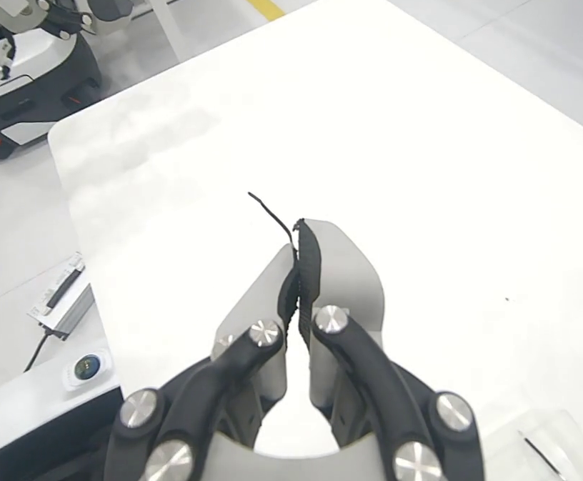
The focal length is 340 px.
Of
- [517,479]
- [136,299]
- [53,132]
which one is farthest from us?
[53,132]

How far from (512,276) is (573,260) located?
60 mm

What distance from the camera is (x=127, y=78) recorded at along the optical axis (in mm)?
1697

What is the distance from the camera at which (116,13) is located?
32.8 cm

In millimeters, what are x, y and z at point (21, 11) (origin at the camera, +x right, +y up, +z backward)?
(-241, 205, -301)

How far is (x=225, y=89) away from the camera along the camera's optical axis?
0.494m

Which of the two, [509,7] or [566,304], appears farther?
[509,7]

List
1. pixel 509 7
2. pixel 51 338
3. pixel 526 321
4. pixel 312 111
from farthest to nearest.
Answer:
pixel 509 7 → pixel 51 338 → pixel 312 111 → pixel 526 321

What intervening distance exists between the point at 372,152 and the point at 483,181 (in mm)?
129

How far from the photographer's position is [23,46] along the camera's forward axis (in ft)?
4.423

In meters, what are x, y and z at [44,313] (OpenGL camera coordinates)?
(-0.773, -0.231, -1.034)

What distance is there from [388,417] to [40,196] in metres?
1.762

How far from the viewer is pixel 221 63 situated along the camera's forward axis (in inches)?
20.58

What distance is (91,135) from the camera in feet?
1.620

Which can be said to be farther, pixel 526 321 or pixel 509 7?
pixel 509 7

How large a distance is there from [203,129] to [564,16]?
171.5cm

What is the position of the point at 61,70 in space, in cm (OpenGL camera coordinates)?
(-98.0, 73.0, -142.9)

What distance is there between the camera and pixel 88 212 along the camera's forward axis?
16.70 inches

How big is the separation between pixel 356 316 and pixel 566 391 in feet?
0.933

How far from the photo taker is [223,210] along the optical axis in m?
0.394

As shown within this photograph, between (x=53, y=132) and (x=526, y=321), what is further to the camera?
(x=53, y=132)

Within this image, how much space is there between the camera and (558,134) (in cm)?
36.5

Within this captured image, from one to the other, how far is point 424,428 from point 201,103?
51.4 centimetres
